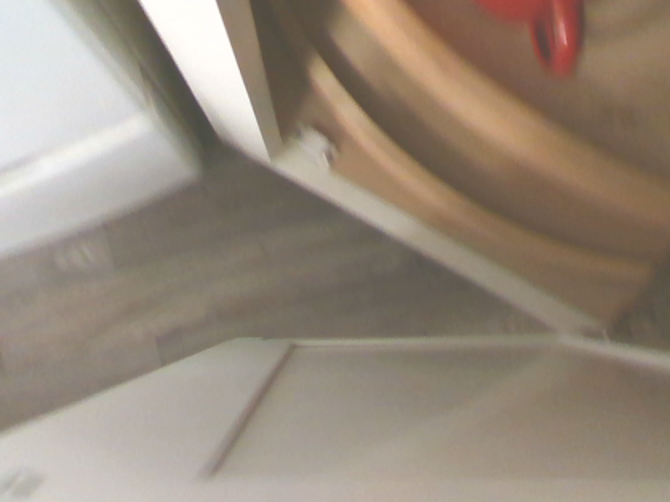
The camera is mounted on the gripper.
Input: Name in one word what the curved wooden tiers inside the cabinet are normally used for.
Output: Storage
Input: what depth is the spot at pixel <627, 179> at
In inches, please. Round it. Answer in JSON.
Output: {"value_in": 19}
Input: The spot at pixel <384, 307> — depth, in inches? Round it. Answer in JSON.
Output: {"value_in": 37}
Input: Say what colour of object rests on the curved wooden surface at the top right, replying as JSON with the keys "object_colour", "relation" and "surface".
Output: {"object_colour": "red", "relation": "on", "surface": "curved wooden shelf"}
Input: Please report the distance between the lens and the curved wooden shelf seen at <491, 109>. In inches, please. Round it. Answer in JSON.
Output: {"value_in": 19}
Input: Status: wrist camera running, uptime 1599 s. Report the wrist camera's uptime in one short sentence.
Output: The wrist camera's uptime is 1599 s.
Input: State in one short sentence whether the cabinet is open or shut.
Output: The cabinet is open.
